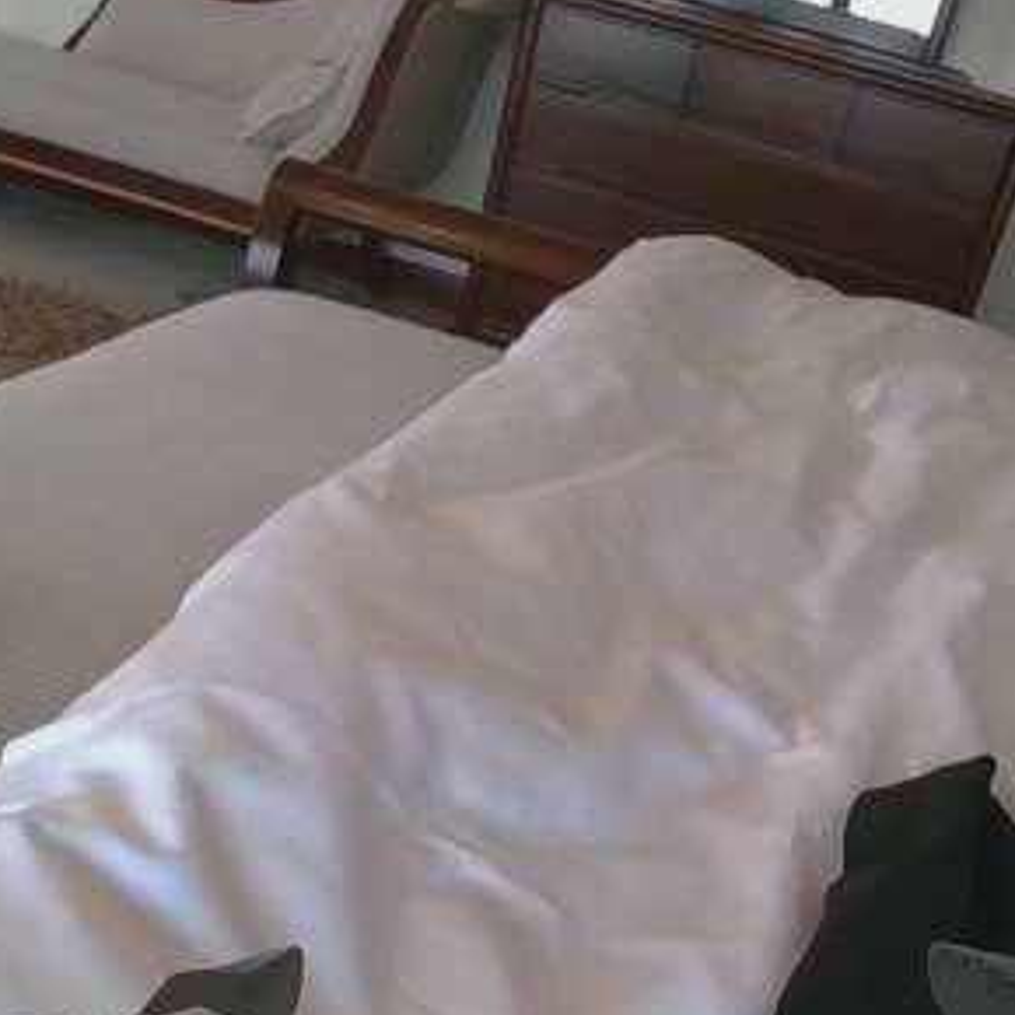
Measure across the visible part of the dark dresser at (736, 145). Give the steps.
Physical size ≈ 112.7 cm
Opposite edges: (509, 91), (1010, 210)
Apparent size = √((1010 − 509)² + (210 − 91)²) = 515 px
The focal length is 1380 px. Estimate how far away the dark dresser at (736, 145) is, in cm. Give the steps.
Distance = focal length × physical size / apparent size = 1380 × 112.7 / 515 = 302.0 cm
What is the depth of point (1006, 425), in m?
1.18
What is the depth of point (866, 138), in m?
2.96
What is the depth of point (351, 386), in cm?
144.3
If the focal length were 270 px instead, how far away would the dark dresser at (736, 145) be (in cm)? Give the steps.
Distance = focal length × physical size / apparent size = 270 × 112.7 / 515 = 59.1 cm
